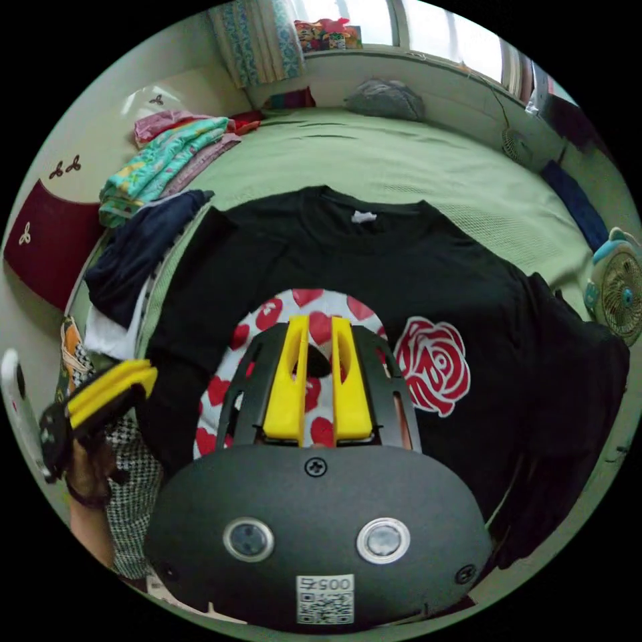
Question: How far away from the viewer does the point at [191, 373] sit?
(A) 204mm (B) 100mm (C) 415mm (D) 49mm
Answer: A

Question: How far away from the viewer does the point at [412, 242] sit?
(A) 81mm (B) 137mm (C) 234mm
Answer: C

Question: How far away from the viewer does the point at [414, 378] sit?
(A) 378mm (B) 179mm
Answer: B

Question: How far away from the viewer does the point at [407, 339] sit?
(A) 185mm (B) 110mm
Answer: A

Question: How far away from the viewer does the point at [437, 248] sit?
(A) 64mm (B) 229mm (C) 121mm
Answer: B

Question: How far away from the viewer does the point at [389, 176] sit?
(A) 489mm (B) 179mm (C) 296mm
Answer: C

